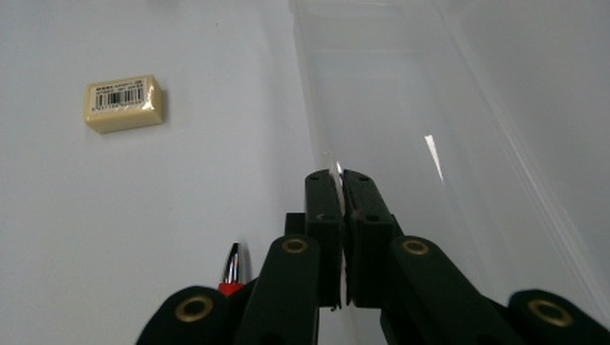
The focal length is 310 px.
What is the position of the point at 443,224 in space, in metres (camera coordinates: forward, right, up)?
(0.140, 0.063, -0.024)

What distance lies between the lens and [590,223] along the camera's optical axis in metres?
0.141

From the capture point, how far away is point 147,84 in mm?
154

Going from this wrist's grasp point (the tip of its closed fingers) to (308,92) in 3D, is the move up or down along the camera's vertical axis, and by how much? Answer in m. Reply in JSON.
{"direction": "up", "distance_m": 0.049}

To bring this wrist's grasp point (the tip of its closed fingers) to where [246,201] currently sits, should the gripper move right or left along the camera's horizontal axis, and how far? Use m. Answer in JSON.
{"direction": "left", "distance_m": 0.035}

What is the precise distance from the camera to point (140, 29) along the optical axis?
7.31 inches

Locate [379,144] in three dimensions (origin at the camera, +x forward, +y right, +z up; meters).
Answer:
(0.156, 0.037, 0.014)

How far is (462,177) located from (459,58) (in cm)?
7.5

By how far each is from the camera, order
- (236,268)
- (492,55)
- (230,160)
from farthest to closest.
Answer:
(492,55) → (230,160) → (236,268)

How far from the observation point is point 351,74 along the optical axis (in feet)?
0.568

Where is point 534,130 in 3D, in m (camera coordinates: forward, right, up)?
(0.160, 0.119, 0.022)

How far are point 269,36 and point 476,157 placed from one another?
13.2 centimetres

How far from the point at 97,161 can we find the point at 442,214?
166 mm

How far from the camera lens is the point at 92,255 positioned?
0.441 feet

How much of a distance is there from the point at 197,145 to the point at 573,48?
22.0 centimetres

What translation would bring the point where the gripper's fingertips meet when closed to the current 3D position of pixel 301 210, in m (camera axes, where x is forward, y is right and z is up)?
(0.030, -0.010, -0.011)

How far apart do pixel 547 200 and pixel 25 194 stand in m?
0.244

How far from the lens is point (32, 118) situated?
6.34 inches

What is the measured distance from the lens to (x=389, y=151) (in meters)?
0.154

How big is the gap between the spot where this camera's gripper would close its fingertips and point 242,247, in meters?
0.050

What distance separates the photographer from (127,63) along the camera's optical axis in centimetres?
17.5

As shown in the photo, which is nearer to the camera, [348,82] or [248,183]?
[248,183]

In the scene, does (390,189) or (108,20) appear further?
(108,20)

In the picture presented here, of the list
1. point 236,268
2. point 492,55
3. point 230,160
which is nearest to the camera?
point 236,268

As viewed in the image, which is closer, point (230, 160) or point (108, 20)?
point (230, 160)

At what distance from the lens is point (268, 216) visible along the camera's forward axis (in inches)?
5.57

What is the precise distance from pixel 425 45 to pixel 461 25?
0.098 feet
